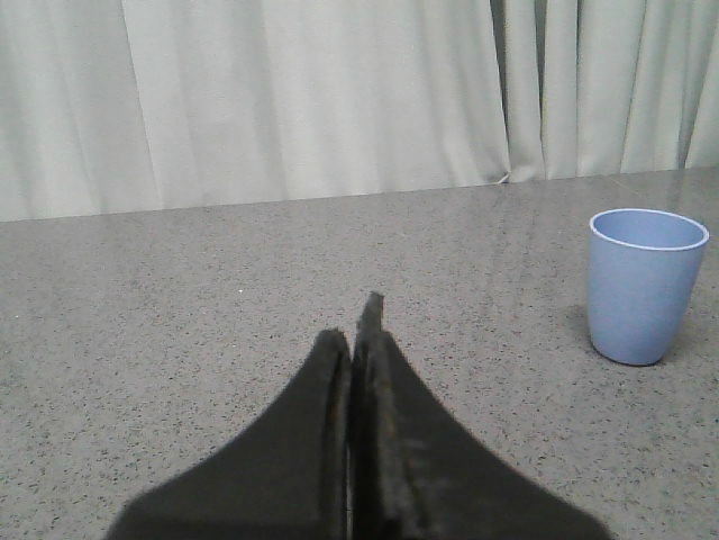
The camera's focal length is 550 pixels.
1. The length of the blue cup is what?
12.1 centimeters
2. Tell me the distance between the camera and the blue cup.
38.0 centimeters
